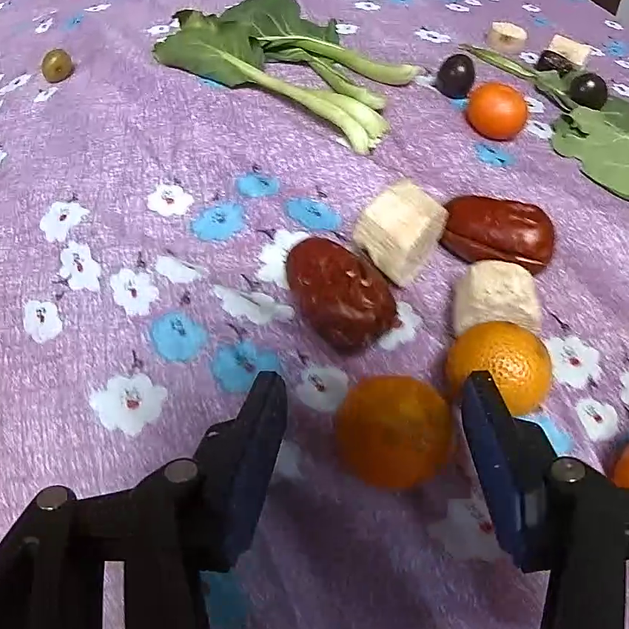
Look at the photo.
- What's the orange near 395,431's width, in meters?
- 0.032 meters
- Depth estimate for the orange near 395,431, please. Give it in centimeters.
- 11.2 centimeters
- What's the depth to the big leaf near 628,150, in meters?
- 0.241 meters
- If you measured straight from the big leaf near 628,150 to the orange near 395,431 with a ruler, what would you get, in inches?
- 8.9 inches
